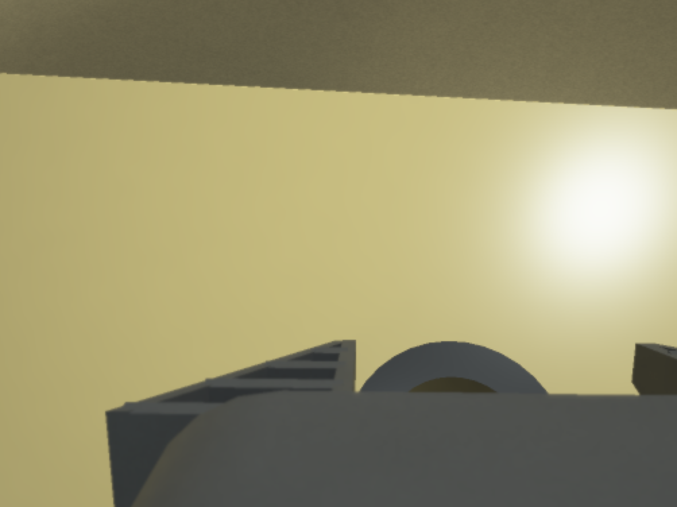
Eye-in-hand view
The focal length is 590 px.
Question: Tell me which of the point at column 541, row 231 and the point at column 170, row 117 is more distant from the lens. Format: JSON
Answer: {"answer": "point at column 170, row 117"}

Question: Work out how far the point at column 368, row 223 is from the camera's viewpoint. Measure in cm. Format: JSON
Answer: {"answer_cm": 40.8}

Question: Which of the point at column 492, row 221 and the point at column 337, row 38 is at the front, depth-wise? Format: JSON
Answer: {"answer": "point at column 492, row 221"}

